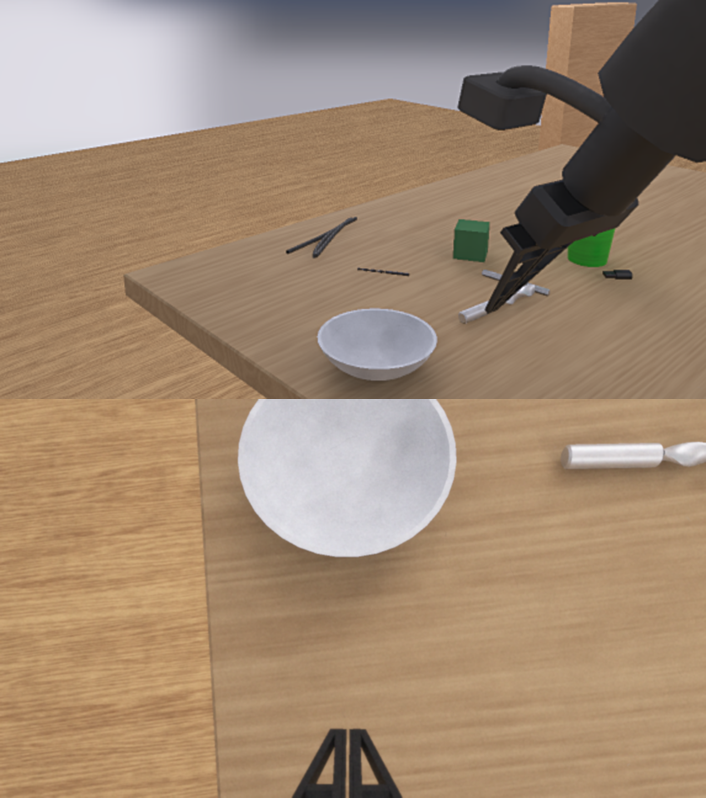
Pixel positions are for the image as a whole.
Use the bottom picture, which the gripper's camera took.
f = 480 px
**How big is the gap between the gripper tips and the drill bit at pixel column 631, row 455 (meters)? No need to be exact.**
0.22 m.

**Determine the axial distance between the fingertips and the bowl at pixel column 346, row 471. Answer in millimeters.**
160 mm.

